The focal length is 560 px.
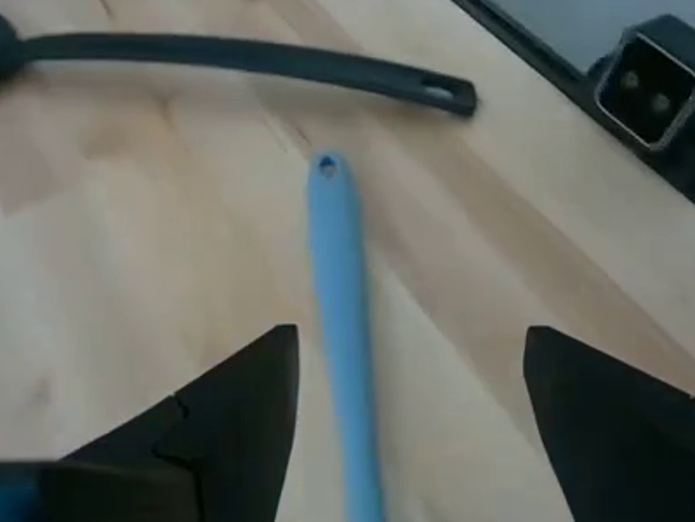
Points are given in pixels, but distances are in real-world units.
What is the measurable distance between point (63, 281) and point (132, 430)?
0.663ft

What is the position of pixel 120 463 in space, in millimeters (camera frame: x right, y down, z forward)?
(-23, 21, 59)

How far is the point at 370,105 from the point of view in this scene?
11.64 inches

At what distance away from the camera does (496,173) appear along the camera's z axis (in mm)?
272

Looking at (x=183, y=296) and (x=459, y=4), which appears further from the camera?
(x=459, y=4)

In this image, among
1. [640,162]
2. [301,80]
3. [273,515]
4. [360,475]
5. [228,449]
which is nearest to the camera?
[228,449]

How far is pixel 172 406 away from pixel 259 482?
0.019m

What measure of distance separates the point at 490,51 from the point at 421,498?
0.243 meters

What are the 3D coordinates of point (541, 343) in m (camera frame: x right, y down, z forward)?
(0.034, 0.014, 0.098)

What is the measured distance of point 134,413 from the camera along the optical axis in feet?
0.703

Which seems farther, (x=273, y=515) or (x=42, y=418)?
(x=42, y=418)

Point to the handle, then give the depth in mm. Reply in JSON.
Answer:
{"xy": [336, 287], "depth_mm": 234}

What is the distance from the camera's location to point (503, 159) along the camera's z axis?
27.6cm

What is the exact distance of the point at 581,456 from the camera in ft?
0.277

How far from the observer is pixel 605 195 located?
0.264 metres

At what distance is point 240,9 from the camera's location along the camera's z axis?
34.0cm

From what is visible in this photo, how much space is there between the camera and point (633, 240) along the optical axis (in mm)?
250

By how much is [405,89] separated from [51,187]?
0.587 feet
